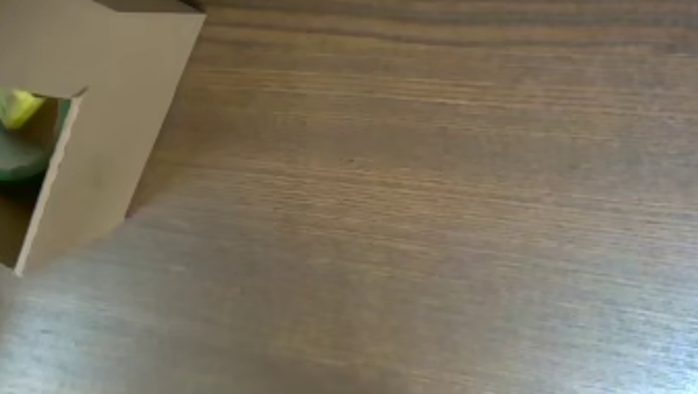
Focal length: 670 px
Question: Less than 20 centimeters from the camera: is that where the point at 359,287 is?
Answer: No

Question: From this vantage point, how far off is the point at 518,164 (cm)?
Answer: Approx. 34.3 centimeters

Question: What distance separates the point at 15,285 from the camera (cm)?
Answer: Approx. 41.8 centimeters

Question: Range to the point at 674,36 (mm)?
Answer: Approx. 318 millimeters

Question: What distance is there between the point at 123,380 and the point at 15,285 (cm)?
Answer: Approx. 9.7 centimeters

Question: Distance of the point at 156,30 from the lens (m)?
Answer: Approx. 0.301 meters

